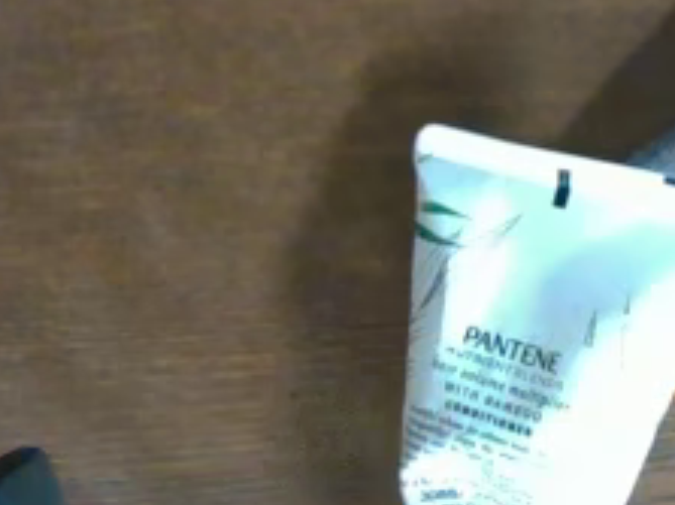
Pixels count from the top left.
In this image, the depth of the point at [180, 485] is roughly 0.252 m.
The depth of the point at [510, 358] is 0.196 m.
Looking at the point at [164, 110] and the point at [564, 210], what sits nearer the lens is the point at [564, 210].
